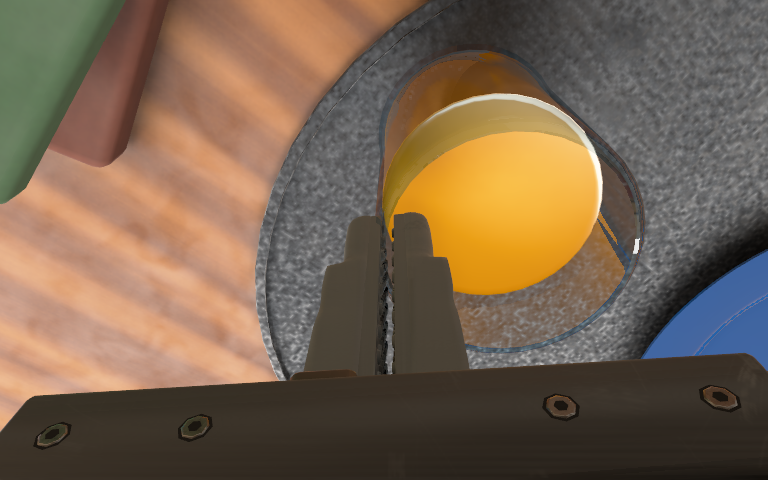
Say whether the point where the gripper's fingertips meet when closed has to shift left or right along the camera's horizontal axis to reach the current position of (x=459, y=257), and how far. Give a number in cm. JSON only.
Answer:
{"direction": "right", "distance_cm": 2.8}

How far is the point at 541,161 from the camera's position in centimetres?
17.9

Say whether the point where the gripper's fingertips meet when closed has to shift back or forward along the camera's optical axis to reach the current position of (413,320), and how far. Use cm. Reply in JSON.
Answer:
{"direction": "back", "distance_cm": 5.6}

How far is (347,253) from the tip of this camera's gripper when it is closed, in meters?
0.027

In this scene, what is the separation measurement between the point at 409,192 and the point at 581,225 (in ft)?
0.216

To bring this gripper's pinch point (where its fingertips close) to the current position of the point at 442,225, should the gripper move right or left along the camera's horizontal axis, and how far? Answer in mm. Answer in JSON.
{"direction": "right", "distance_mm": 20}

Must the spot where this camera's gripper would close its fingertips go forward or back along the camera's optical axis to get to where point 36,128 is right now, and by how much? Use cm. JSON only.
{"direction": "forward", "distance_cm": 2.3}

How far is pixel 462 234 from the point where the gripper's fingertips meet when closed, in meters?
0.041

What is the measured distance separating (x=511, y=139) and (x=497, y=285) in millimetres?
60

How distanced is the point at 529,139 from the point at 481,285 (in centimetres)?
6.1

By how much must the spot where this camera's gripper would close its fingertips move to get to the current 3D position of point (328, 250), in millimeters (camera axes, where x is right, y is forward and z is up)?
(-40, 183, -7)

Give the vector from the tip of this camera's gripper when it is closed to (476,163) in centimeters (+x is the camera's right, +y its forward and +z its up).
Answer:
(3.1, 1.7, 2.8)

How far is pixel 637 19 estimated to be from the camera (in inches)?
11.35

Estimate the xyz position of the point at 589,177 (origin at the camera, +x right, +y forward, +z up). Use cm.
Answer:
(7.3, 18.1, 2.2)

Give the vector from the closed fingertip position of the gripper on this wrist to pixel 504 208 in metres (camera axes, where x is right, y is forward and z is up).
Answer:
(0.043, 0.024, 0.012)

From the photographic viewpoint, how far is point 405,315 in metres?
0.111

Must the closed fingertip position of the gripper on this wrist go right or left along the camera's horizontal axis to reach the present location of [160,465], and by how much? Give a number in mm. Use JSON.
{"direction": "left", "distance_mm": 31}

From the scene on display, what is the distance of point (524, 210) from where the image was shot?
0.617 feet

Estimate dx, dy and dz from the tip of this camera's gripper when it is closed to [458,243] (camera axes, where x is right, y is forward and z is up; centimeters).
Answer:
(2.7, 3.2, -0.1)

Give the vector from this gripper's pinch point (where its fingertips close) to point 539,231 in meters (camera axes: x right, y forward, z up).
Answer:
(0.057, 0.028, 0.004)
